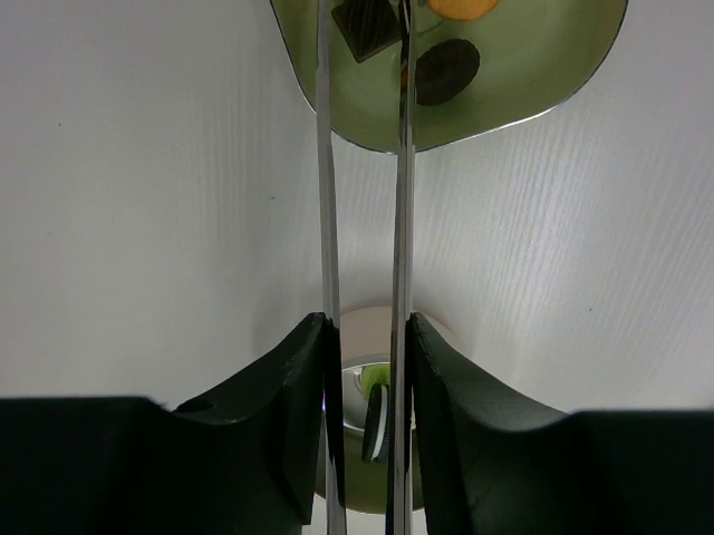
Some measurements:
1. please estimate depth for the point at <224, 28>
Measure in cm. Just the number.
21.4
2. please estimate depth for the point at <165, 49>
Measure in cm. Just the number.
21.8
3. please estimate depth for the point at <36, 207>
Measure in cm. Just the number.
25.4
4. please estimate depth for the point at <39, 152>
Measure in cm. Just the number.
24.1
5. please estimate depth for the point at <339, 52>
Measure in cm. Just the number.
20.9
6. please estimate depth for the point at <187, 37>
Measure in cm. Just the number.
21.6
